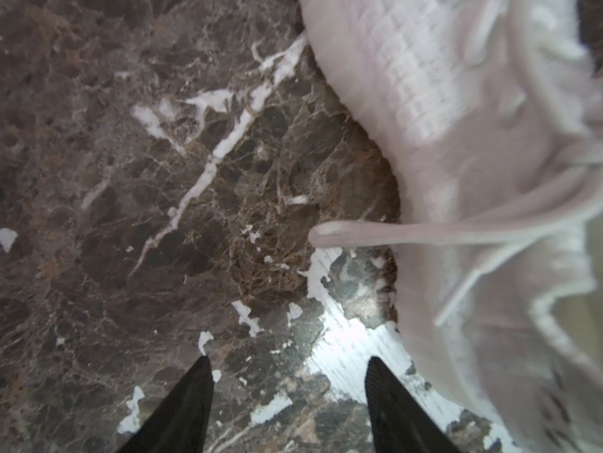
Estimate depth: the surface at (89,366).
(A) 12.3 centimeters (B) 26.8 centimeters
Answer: A
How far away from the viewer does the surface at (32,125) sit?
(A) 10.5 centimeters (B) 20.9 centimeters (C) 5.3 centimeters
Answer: A
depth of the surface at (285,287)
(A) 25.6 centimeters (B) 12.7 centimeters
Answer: B
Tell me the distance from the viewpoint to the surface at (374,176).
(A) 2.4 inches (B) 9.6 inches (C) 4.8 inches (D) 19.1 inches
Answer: C
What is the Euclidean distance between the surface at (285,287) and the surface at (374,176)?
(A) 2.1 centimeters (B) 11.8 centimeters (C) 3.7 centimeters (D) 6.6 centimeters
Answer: D
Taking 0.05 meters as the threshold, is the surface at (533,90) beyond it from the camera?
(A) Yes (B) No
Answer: A
